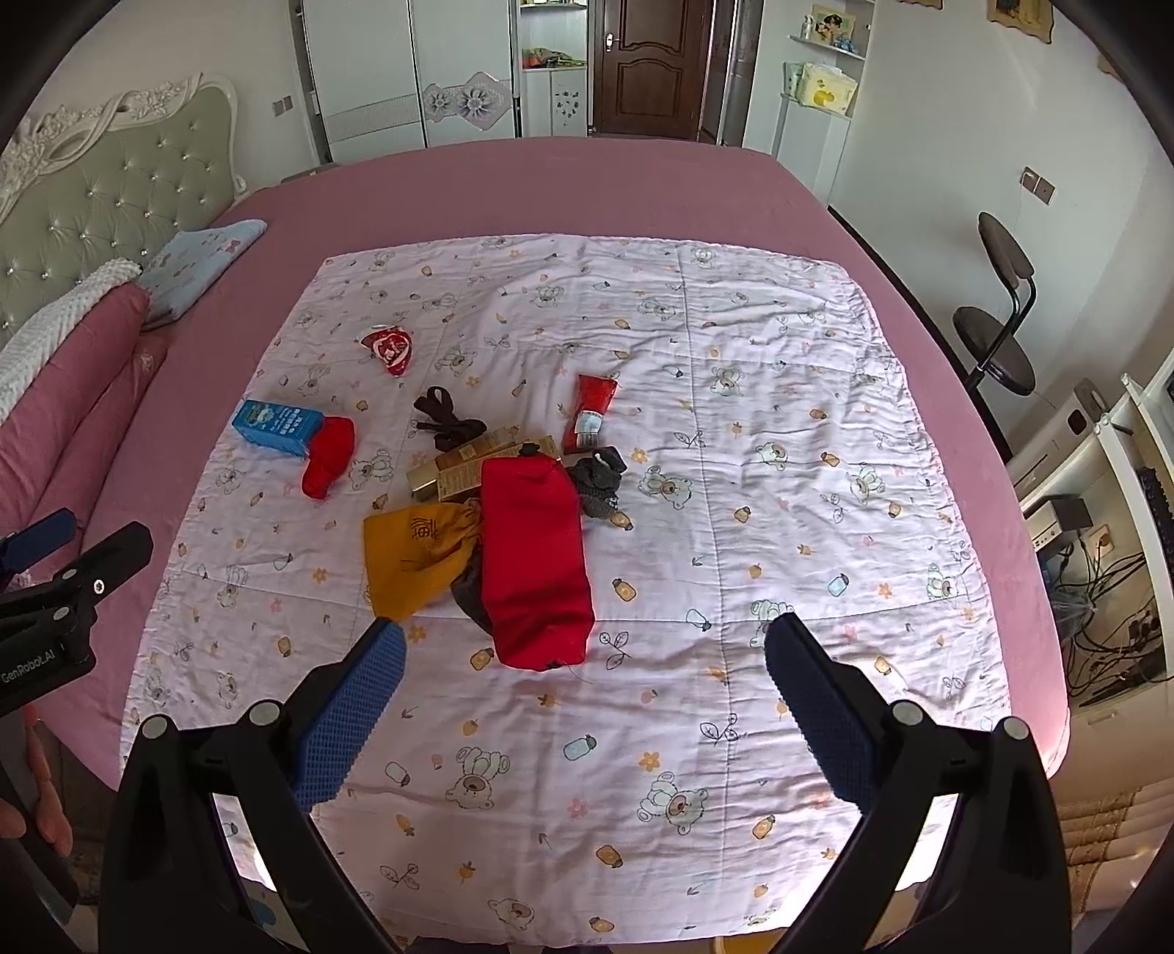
**Question:** If the red tube drifted to the left in the image and the crumpled red wrapper didn't move, would the two get closer horizontally?
**Answer:** yes

**Question:** In 'from the camera, the grey sock @ 599,478 is on the ___ of the orange pouch', which option is correct, left or right?
**Answer:** right

**Question:** Suppose the picture is shown in a mirror. Does the crumpled red wrapper then appear on the right?
**Answer:** yes

**Question:** Reading the image line by line, starting at the top like a page of text, which of the red tube or the orange pouch comes later?
**Answer:** the orange pouch

